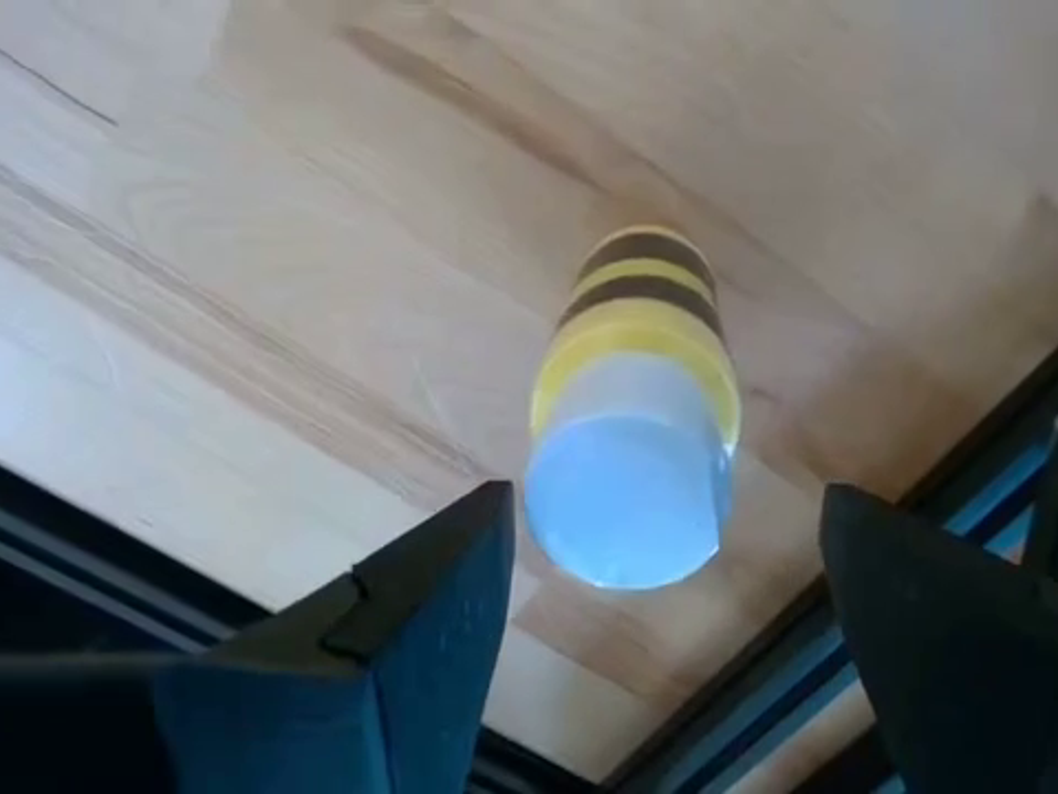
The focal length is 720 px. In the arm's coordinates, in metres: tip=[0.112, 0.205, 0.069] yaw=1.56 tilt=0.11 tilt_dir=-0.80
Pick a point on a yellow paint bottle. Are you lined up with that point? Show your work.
Yellow paint bottle: at (635, 409)
Going straight down, the gripper lands at: (678, 514)
Error right in the picture ≈ -0.007 m
Error up in the picture ≈ 0.023 m
Picture right, in the arm's axes = (cos(yaw), sin(yaw)) = (cos(1.56), sin(1.56)) = (0.011, 1.000)
Picture up, in the arm's axes = (-sin(yaw), cos(yaw)) = (-1.000, 0.011)
Move = error right * picture right + error up * picture up = -0.007 * (0.011, 1.000) + 0.023 * (-1.000, 0.011) = (-0.023, -0.007) m
Goal = tip + move = (0.112, 0.205) + (-0.023, -0.007) = (0.089, 0.198) m
Length of the move = sqrt((-0.023)^2 + (-0.007)^2) = 0.024 m
Lined up (within 0.02 m)? 0.024 >= 0.02, so no
